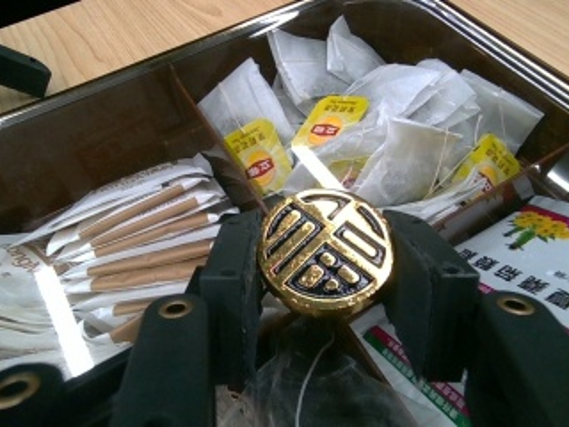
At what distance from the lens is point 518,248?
0.14 m

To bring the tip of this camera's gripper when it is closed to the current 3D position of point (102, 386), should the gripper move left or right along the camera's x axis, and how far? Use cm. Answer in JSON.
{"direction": "left", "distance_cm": 3.9}

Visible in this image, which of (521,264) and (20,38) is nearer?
(521,264)

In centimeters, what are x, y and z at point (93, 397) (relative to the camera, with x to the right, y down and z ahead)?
(-3.0, 2.9, 6.1)

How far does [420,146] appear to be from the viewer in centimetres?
15.0

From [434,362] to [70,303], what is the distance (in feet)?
0.36

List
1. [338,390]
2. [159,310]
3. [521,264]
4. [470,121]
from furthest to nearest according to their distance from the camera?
1. [470,121]
2. [521,264]
3. [338,390]
4. [159,310]

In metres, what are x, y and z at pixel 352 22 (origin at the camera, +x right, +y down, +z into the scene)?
(0.036, -0.100, 0.201)

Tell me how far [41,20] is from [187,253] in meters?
0.28

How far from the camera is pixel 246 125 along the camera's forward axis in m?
0.17

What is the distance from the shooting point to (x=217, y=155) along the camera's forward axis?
160mm

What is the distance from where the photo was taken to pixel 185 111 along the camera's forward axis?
17.9cm

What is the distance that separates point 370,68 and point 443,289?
15.3 cm

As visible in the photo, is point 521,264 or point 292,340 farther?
point 521,264

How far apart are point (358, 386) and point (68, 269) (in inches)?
4.20

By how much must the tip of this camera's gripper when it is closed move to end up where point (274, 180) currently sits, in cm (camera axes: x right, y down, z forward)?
(-1.4, -2.1, 5.4)

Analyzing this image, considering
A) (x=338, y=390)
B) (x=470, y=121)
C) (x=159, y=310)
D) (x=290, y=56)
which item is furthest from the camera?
(x=290, y=56)

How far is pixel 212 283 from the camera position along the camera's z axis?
70 mm

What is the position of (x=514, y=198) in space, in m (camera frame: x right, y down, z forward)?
(0.091, -0.006, 0.152)

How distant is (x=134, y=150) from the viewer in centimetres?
19.0

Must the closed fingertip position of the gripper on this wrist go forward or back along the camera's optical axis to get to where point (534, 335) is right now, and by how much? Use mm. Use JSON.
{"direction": "back", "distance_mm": 53}

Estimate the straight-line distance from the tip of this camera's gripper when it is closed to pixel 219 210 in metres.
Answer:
0.05

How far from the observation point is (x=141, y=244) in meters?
0.14

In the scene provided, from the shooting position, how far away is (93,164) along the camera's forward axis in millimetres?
183

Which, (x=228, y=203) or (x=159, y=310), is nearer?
(x=159, y=310)

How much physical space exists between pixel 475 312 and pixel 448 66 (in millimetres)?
138
